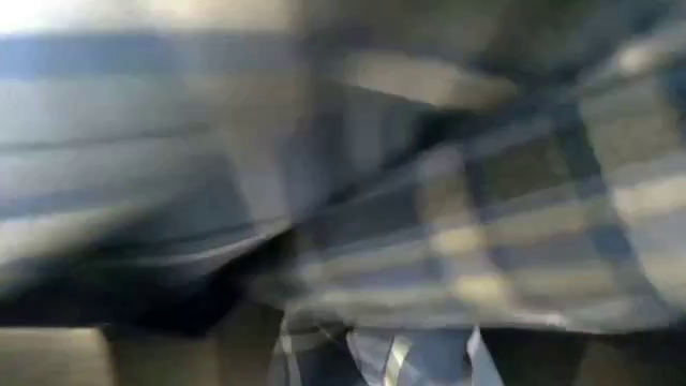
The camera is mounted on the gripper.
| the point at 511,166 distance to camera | 61mm |
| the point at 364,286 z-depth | 76mm |
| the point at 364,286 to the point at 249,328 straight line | 26mm |
